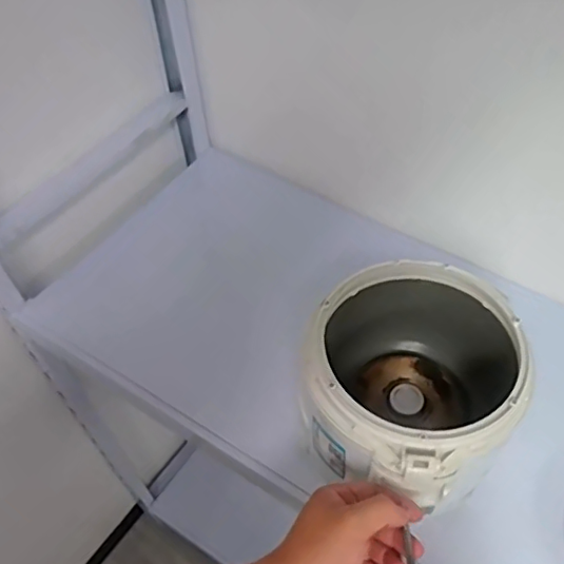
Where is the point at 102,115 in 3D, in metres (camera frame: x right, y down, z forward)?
(-0.246, -0.230, 0.865)

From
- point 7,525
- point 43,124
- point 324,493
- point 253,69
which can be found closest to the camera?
point 324,493

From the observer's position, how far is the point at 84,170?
82.2cm

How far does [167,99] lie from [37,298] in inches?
13.31

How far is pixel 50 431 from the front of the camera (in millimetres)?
1077

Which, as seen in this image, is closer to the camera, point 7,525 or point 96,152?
point 96,152

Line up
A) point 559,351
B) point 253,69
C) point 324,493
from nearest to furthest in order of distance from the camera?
point 324,493, point 559,351, point 253,69

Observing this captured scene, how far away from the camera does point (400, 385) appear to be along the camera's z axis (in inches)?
23.68

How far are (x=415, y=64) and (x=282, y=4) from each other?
0.21 meters

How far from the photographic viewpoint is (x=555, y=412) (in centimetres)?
69.5

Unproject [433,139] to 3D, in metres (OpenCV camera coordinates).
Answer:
(0.237, -0.218, 0.912)

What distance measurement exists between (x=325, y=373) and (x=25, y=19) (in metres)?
0.52

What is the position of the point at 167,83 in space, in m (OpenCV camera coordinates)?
(-0.164, -0.288, 0.904)

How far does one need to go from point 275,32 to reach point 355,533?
2.340 feet

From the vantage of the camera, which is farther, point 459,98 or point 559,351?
point 459,98

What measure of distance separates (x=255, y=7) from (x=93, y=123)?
10.90 inches

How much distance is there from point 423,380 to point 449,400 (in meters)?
0.03

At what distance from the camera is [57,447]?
3.644 feet

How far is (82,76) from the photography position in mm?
805

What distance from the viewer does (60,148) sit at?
2.768ft

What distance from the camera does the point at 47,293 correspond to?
2.770ft

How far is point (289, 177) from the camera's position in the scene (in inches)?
39.96

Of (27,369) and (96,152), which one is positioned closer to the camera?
(96,152)
